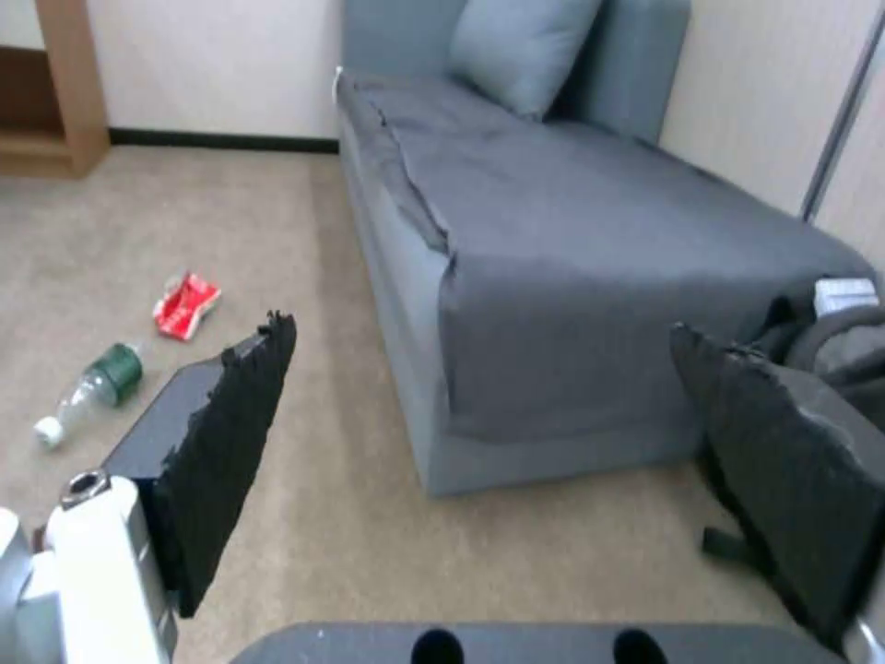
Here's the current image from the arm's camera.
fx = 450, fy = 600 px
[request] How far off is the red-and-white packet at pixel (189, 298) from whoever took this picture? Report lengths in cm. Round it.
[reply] I'd say 94 cm.
